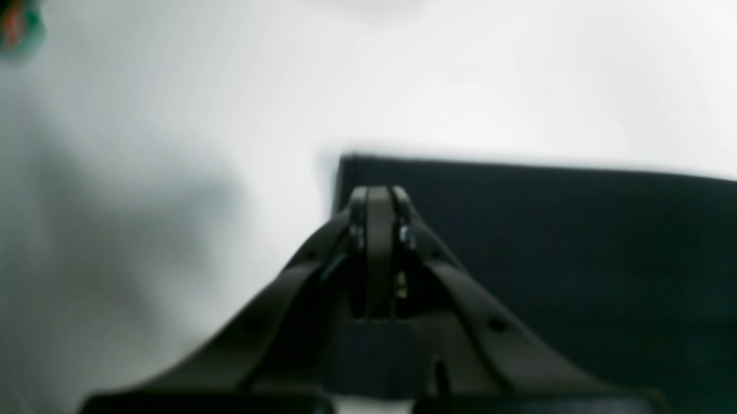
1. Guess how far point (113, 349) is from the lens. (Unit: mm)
The depth is 219 millimeters.
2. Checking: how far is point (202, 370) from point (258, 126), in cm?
The distance is about 21.2 centimeters.
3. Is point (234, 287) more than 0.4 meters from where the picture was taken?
nope
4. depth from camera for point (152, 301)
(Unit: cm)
Maybe 22.1 centimeters.
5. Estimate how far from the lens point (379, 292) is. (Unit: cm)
Around 10.0 centimeters.
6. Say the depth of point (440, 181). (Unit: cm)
Approximately 20.9 centimeters.
